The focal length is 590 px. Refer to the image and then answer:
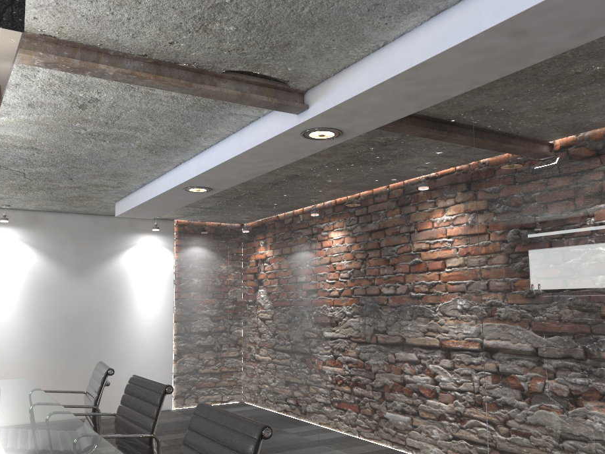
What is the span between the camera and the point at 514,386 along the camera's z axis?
8.96 feet

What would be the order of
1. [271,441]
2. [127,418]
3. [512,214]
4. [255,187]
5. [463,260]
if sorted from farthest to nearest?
1. [255,187]
2. [271,441]
3. [463,260]
4. [512,214]
5. [127,418]

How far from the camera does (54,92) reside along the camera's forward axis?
2.69 m

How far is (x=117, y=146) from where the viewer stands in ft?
11.8

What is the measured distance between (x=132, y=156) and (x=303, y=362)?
1.89 metres

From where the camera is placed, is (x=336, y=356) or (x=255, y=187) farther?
(x=255, y=187)

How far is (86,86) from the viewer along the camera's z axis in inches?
103

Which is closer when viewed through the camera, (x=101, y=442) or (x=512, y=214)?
(x=101, y=442)

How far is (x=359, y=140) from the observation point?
140 inches

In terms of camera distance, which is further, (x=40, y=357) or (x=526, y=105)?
(x=40, y=357)

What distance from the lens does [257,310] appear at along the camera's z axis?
4912mm

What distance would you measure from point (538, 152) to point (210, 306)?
3.80 metres

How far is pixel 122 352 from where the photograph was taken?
6.28 m

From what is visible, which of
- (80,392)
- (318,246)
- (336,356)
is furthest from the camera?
(318,246)

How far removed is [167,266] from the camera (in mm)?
6668

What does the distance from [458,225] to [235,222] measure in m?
2.71

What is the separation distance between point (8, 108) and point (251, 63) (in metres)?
1.35

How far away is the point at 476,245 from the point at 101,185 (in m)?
3.13

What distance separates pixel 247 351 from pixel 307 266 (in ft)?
3.90

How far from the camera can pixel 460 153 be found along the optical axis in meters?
3.11

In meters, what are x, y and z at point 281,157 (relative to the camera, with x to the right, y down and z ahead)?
(-0.12, -0.40, 3.40)

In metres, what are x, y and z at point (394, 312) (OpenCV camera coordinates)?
(0.55, 0.50, 3.46)

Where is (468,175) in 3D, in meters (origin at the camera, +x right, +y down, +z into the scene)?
(0.86, -0.27, 3.05)
